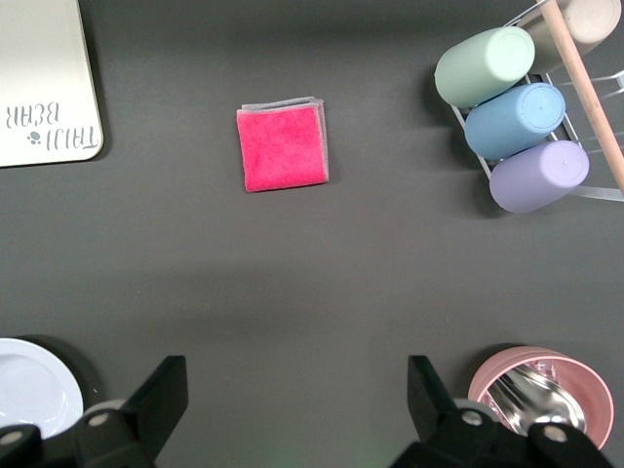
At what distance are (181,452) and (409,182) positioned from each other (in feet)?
1.975

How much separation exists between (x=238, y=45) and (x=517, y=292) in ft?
1.838

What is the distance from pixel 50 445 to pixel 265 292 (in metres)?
0.497

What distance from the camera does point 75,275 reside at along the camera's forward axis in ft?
1.978

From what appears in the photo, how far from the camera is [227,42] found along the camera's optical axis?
0.532 meters

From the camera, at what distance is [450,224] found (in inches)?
22.52

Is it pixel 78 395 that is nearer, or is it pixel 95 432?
pixel 95 432

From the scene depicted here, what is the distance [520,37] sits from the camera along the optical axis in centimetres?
37.9

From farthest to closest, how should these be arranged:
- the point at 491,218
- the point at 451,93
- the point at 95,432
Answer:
the point at 491,218 → the point at 451,93 → the point at 95,432

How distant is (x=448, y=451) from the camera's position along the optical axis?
0.288 ft

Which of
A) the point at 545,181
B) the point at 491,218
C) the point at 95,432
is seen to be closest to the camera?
the point at 95,432

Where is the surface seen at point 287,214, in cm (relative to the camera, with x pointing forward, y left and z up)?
(57.5, 4.2, 3.3)

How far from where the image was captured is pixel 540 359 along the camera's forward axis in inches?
22.39

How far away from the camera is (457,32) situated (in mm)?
522

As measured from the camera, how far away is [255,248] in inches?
23.08

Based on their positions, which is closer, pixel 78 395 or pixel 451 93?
pixel 451 93

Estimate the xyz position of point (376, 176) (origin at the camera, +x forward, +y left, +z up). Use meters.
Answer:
(0.561, -0.092, 0.087)

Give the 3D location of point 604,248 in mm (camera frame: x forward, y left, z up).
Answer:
(574, -444, -20)

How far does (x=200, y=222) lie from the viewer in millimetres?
581

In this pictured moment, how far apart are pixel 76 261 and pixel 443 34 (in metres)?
0.651

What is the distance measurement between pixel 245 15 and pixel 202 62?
3.52 inches

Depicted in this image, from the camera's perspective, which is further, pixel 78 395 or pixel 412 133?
pixel 78 395

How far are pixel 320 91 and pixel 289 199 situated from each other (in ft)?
0.533
